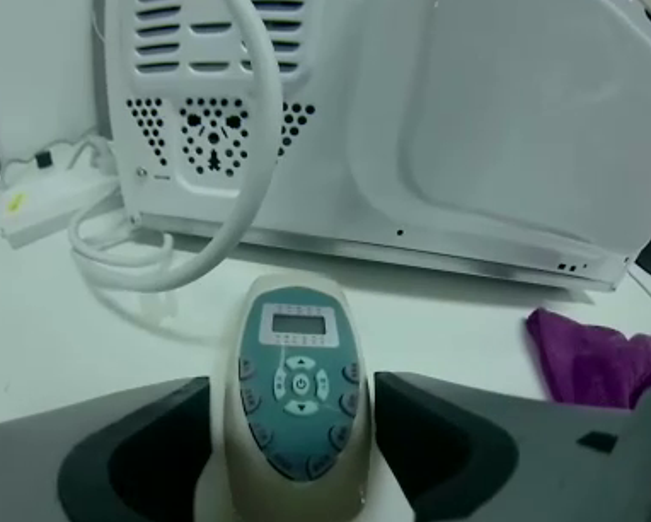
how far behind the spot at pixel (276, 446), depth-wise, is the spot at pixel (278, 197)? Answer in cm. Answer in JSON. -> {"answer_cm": 7.6}
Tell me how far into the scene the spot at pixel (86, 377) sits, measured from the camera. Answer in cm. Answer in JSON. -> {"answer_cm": 10.2}
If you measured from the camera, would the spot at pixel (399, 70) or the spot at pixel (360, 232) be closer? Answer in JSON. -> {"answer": "spot at pixel (399, 70)"}
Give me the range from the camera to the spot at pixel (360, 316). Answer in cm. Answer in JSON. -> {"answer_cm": 17.8}
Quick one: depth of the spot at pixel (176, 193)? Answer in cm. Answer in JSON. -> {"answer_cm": 15.3}
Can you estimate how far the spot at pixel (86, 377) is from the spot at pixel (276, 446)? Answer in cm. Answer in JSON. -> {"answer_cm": 11.8}
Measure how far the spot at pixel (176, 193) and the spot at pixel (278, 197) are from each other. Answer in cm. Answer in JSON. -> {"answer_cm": 7.2}
